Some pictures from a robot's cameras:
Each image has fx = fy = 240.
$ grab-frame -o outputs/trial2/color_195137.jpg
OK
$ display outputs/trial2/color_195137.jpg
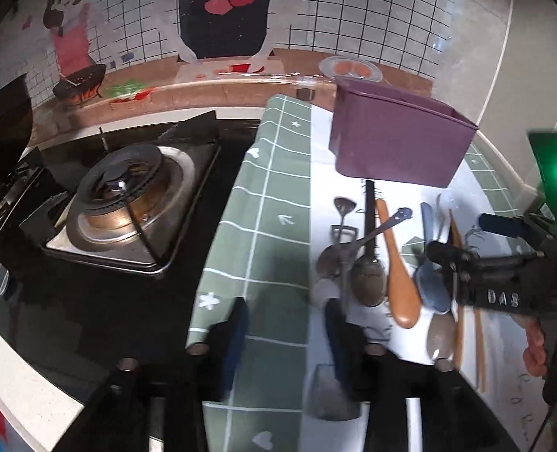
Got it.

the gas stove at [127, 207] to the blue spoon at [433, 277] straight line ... 0.279 m.
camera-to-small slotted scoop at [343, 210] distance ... 0.244 m.
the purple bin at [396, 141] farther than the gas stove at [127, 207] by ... 0.070 m.
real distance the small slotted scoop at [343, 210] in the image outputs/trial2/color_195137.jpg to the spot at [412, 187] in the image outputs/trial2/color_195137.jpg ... 0.120 m.
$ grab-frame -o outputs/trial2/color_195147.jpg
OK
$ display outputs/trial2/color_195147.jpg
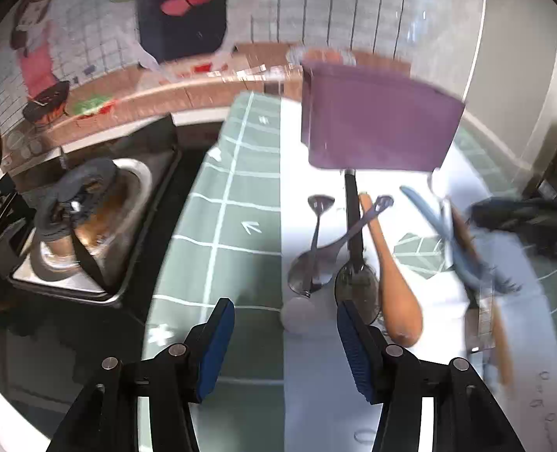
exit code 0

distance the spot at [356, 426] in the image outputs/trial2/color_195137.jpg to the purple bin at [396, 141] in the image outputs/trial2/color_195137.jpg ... 0.278 m.
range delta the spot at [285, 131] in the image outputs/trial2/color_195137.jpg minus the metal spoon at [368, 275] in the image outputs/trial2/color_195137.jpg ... 0.133 m.
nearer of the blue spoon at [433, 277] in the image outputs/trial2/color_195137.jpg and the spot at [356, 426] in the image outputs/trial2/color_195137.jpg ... The spot at [356, 426] in the image outputs/trial2/color_195137.jpg.
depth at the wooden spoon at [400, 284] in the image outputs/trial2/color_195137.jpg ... 0.178 m.
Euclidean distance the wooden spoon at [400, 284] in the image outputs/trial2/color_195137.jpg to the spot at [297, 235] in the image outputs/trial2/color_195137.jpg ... 0.102 m.
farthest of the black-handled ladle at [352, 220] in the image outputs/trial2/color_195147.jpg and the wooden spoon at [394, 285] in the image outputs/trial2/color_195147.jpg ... The black-handled ladle.
